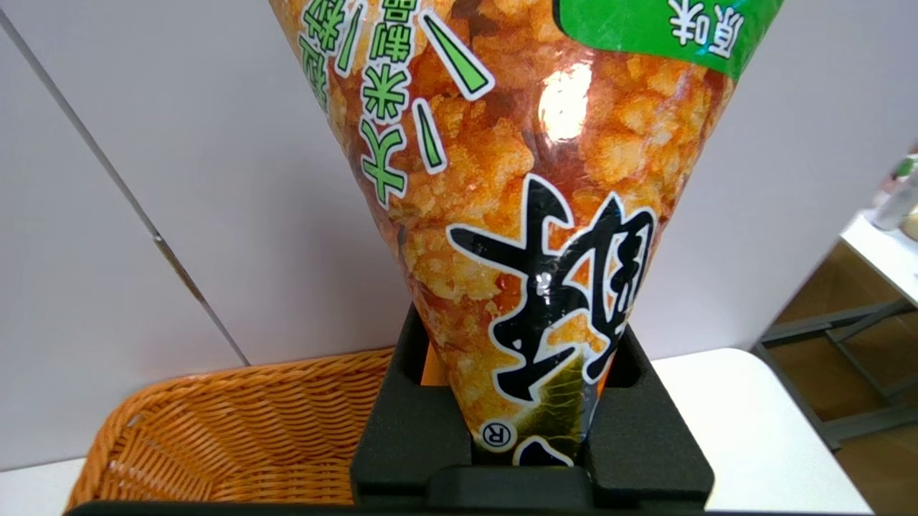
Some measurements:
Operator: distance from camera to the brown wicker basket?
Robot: 0.33 m
